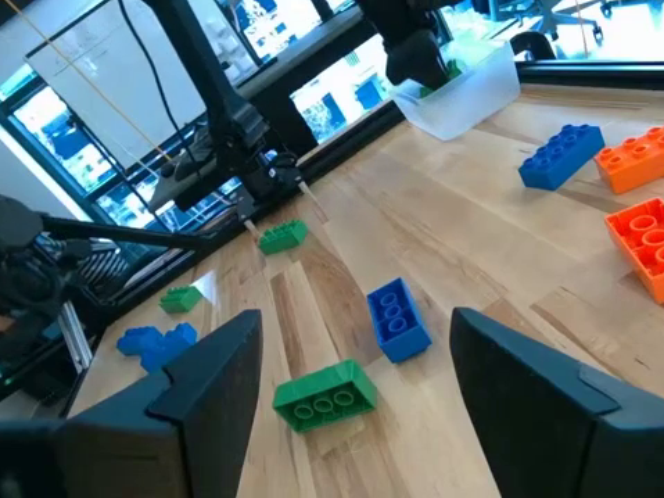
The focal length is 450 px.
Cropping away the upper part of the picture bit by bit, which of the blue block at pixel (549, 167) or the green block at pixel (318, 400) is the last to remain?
the green block
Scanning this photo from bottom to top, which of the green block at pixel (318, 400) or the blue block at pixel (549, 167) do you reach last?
the blue block
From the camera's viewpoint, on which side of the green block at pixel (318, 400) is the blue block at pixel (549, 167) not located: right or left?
left
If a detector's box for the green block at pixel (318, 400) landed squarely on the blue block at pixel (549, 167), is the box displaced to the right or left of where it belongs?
right
